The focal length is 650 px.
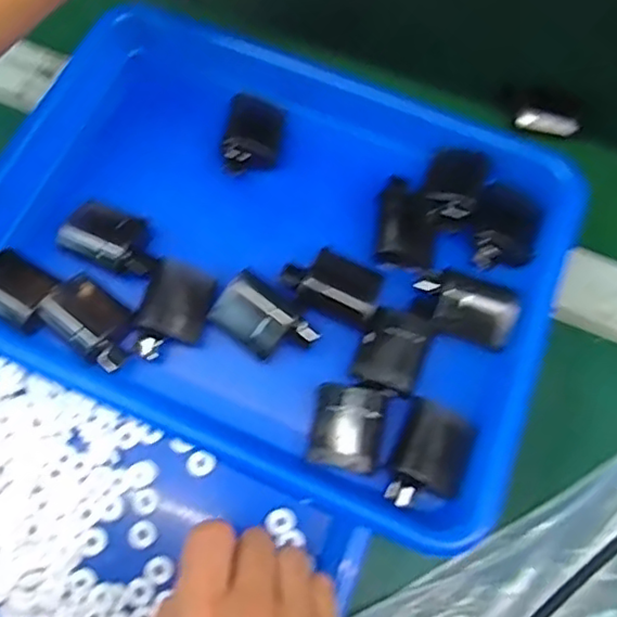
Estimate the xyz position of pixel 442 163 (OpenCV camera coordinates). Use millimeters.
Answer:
(84, -93, 411)

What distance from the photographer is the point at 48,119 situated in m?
0.39

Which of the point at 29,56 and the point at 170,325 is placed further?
the point at 29,56

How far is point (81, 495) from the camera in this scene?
0.36 m

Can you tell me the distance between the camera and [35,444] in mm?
368

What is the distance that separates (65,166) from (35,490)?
19.6 centimetres

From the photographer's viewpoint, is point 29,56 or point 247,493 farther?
point 29,56

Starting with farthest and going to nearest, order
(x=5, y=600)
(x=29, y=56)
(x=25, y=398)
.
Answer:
(x=29, y=56), (x=25, y=398), (x=5, y=600)

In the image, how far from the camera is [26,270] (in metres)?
0.37

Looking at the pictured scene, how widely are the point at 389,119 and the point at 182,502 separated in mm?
270

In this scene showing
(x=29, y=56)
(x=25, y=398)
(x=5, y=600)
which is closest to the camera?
(x=5, y=600)

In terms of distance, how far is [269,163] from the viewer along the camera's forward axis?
1.336ft

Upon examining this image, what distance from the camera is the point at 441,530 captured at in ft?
1.10

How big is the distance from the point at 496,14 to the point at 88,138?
32.9cm

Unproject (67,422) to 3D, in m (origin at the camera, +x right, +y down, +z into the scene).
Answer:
(-0.139, 0.064, 0.371)

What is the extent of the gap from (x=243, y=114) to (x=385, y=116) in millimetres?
95

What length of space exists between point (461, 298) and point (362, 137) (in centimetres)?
12.8

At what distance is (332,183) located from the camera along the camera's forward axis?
0.41m

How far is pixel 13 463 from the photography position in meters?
0.36

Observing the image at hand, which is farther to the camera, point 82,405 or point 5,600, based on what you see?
point 82,405

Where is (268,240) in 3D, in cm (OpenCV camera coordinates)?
(-2.6, -4.4, 40.7)

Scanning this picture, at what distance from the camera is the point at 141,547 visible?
35.9 centimetres

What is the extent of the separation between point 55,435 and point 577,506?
29.5 centimetres
